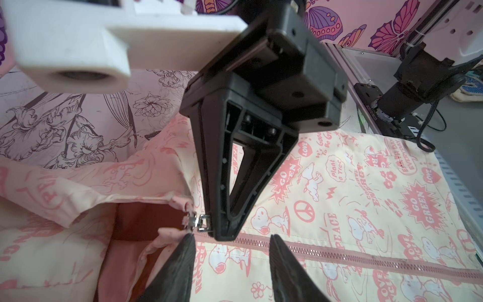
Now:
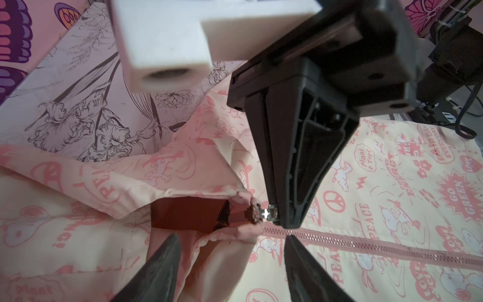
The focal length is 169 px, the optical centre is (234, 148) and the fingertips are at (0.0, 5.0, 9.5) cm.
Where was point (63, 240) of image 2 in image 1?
[9, 253]
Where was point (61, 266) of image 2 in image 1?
[4, 280]
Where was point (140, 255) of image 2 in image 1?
[94, 268]
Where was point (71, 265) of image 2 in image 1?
[15, 280]
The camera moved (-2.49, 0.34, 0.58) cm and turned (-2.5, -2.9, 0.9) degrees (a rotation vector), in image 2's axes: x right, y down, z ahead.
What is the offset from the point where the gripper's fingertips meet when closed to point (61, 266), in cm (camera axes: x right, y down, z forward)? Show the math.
Same point in image 1: (4, 280)
Lens distortion: small
Corrected for the turn = (4, 280) rotated by (2.5, 2.9, -0.9) degrees = (35, 264)
Shift in x = 35 - 61 = -26 px
Pixels from centre = 35 - 234 = -199 px
Depth = (focal length * move right - pixels from centre * move ahead) / shift = (169 * (-2.49) - (-199) * 0.58) / (-26) = (-420.81 - (-115.42)) / (-26) = -305.39 / (-26) = 11.7 cm
Right of the camera ~ -12.0 cm
Down from the camera ~ 7.7 cm
Offset = (right, down, depth) - fingertips = (-12.0, 7.7, 11.7) - (0.0, 5.0, 9.5) = (-12.0, 2.7, 2.2) cm
Would closing now pinch that exact spot? no
